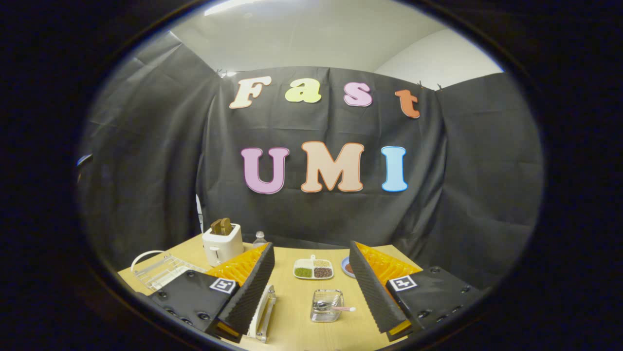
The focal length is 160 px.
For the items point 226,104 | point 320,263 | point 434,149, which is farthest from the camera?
point 226,104

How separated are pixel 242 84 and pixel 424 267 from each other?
2.235m

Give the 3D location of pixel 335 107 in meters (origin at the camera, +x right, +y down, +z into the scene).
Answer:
(0.148, -0.595, 0.987)

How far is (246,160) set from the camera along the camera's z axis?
0.988 m

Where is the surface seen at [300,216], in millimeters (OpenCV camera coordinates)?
(-86, 243, 952)

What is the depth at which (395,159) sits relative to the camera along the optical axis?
928 millimetres

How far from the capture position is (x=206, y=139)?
3.349ft

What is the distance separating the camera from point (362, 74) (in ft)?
3.281

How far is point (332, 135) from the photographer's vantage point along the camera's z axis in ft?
3.213

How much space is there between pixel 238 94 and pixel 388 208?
1478mm

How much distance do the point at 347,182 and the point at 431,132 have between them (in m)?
0.806

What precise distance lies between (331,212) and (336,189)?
0.536 ft

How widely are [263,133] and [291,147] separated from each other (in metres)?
0.238

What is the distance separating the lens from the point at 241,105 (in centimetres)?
100.6

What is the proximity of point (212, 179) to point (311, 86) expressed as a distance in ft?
3.556

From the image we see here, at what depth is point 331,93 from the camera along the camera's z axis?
986 mm

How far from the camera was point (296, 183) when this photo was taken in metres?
0.961

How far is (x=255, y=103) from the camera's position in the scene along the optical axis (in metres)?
1.003

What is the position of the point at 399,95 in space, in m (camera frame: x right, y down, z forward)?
(0.689, -0.804, 0.971)

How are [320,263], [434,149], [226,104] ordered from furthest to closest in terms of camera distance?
[226,104] → [434,149] → [320,263]

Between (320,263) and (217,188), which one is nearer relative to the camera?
(320,263)

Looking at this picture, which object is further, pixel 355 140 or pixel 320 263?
pixel 355 140
